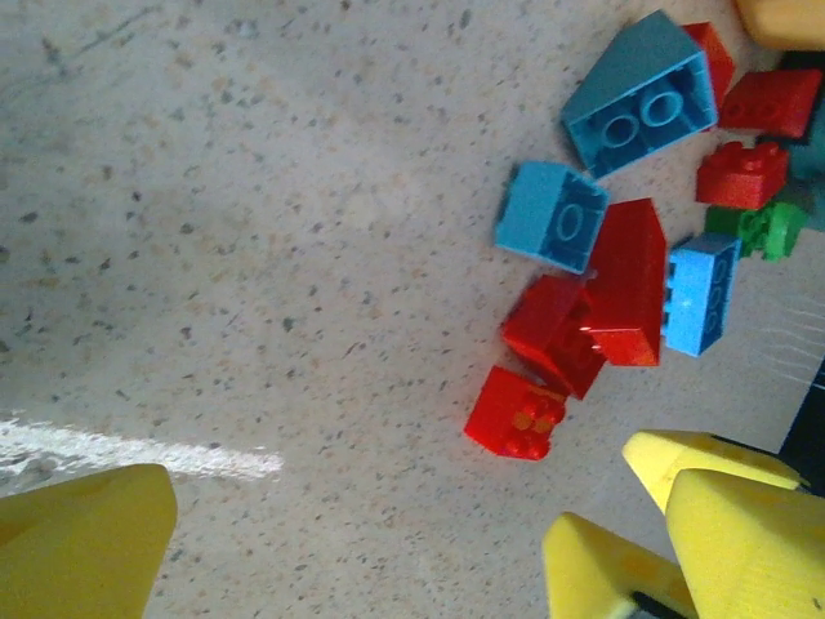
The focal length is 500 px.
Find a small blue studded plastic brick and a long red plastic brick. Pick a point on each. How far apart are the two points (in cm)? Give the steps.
Small blue studded plastic brick: pixel (703, 263), depth: about 26.3 cm
Long red plastic brick: pixel (625, 284), depth: about 19.5 cm
Difference across the image: about 7.2 cm
Depth difference = 26.3 - 19.5 = 6.8 cm
Straight-line distance = sqrt(difference across the image^2 + depth difference^2) = sqrt(7.2^2 + 6.8^2) = 9.9 cm
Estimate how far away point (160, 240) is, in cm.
11.7
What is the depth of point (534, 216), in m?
0.170
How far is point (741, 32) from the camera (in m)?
0.253
